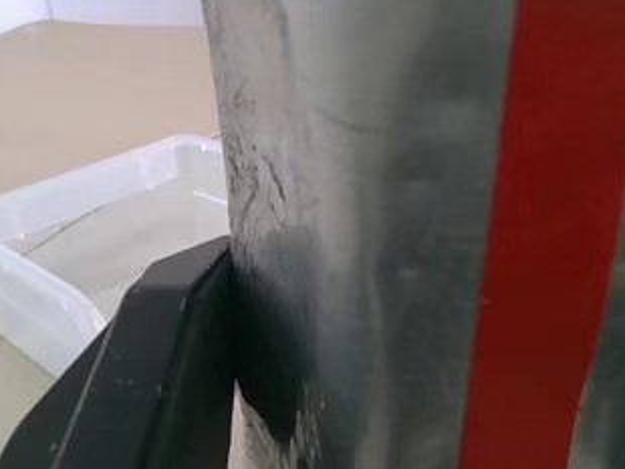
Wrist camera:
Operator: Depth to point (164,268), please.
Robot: Roughly 3.3in
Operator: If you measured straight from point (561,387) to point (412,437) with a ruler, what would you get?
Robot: Roughly 0.5in
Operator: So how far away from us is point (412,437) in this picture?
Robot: Roughly 2.7in
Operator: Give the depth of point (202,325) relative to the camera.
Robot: Roughly 3.0in
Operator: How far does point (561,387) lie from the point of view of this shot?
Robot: Roughly 2.5in
